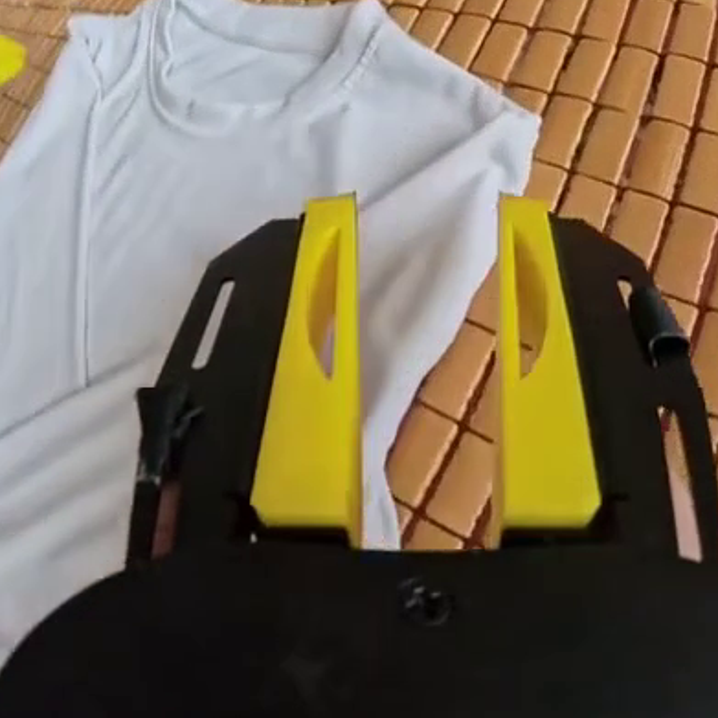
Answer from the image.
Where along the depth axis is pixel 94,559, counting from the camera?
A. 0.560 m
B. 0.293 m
B. 0.293 m
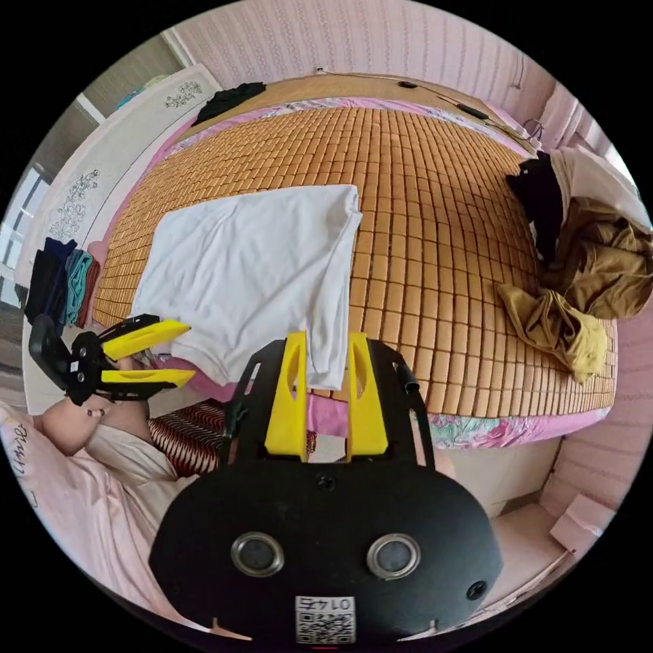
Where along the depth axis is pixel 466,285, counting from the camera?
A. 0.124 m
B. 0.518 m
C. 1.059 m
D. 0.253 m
D. 0.253 m
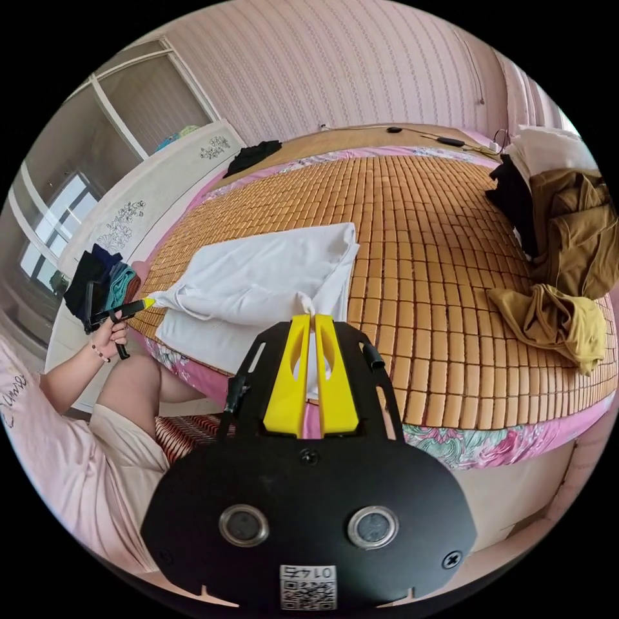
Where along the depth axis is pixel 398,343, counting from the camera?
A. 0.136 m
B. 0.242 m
B. 0.242 m
